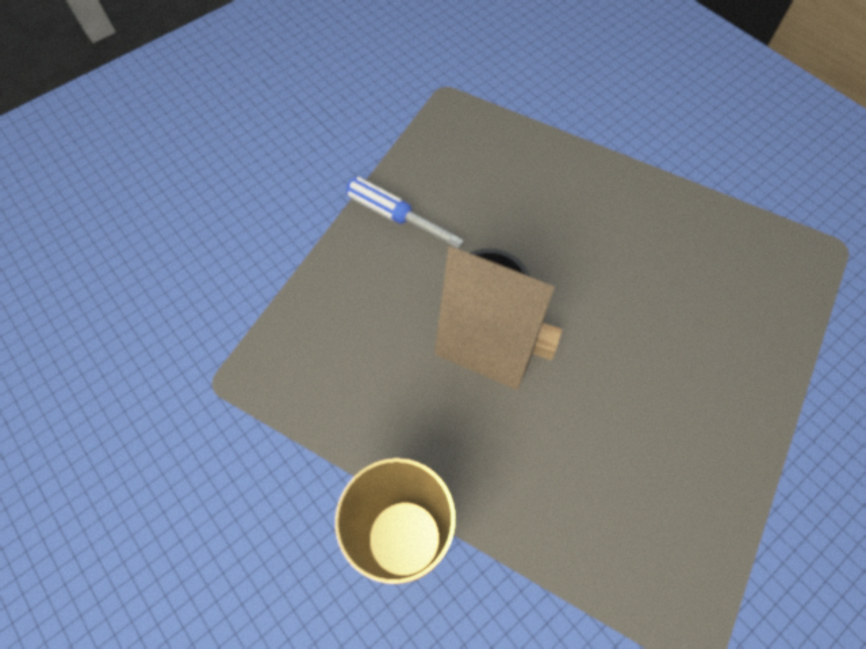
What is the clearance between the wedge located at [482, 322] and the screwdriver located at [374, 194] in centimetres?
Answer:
6.5 centimetres.
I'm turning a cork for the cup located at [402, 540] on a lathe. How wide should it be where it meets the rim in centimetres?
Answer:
5.7 centimetres.
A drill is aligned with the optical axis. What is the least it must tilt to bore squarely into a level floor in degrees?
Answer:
27°.
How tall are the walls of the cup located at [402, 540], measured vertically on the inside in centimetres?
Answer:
7.9 centimetres.
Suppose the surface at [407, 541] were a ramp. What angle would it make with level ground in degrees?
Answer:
0°.
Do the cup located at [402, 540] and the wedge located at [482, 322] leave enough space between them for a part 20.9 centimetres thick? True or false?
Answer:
False.
